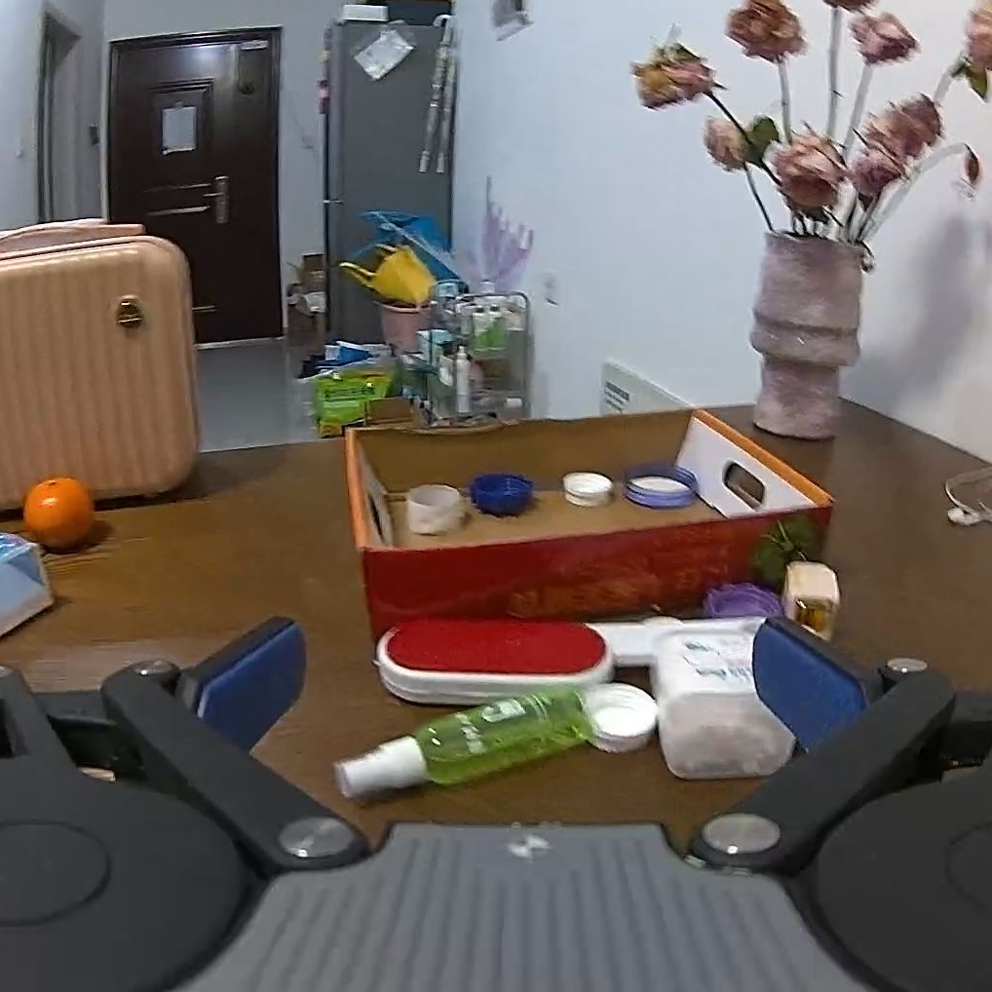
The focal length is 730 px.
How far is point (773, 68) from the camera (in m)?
1.09
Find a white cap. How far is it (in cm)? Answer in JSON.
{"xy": [624, 716], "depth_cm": 36.4}
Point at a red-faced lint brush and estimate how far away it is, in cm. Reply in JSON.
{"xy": [497, 658], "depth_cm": 39.1}
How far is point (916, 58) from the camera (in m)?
0.80
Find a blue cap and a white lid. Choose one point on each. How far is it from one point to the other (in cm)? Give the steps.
Blue cap: pixel (502, 492), depth ≈ 64.6 cm
White lid: pixel (590, 489), depth ≈ 64.3 cm
Offset in the image plane ≈ 7.8 cm
Depth offset = 64.6 - 64.3 = 0.3 cm
Distance = √(offset in the image plane² + depth offset²) = √(7.8² + 0.3²) = 7.8 cm
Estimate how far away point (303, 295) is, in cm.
418.1
